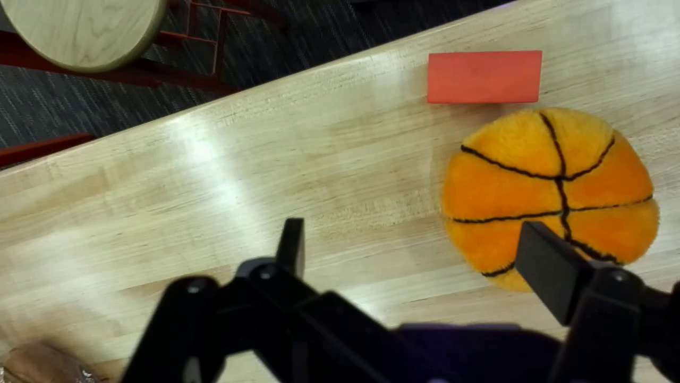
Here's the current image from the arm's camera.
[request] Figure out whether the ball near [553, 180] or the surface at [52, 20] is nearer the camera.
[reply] the ball near [553, 180]
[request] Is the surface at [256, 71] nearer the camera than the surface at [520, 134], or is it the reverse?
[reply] the surface at [520, 134]
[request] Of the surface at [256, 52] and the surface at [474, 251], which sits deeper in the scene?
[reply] the surface at [256, 52]
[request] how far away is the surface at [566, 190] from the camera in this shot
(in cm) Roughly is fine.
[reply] 24 cm
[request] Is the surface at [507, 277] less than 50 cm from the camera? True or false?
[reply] true
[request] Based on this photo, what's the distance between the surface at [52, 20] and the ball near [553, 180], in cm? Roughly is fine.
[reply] 84 cm
